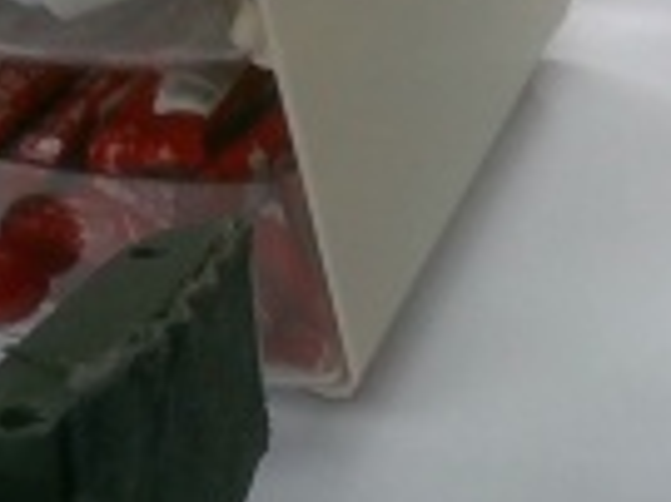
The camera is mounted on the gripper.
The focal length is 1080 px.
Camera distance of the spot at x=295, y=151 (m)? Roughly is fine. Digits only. 0.19
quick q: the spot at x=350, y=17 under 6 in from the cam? no
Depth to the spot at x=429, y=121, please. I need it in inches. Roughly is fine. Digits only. 9
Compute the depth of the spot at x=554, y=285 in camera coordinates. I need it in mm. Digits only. 273
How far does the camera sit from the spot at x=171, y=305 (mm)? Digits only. 85
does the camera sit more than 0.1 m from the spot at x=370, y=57 yes
